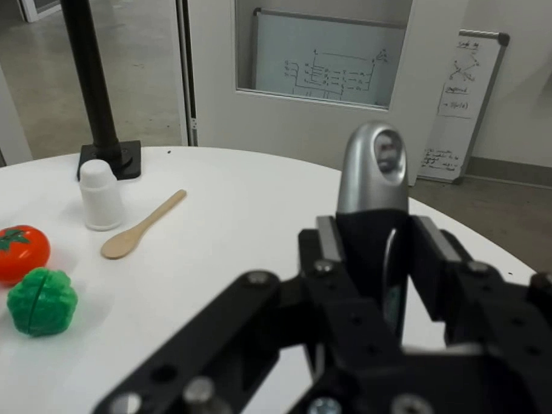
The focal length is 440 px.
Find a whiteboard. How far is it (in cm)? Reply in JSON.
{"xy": [474, 66], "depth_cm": 168.1}
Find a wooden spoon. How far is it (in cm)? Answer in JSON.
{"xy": [118, 246], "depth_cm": 48.2}
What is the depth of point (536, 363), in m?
0.085
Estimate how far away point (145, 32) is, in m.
3.245
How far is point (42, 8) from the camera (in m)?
3.443
